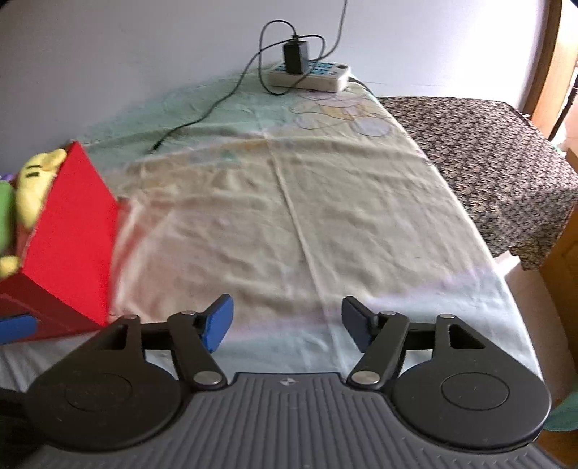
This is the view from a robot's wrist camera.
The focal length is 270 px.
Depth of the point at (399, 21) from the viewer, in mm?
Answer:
499
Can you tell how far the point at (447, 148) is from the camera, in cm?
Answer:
54.4
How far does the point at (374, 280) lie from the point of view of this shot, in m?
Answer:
0.241
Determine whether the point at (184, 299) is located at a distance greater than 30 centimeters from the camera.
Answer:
Nope
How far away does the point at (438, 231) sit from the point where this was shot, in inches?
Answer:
10.5
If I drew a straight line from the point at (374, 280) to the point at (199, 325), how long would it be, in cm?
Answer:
18.7
